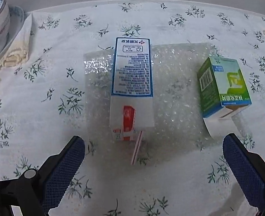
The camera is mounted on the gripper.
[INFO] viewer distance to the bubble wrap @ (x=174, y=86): 10 in
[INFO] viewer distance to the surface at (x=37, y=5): 12 in
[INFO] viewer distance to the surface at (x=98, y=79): 10 in
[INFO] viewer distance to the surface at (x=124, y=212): 7 in
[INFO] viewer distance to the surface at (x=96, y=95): 10 in
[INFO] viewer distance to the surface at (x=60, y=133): 9 in
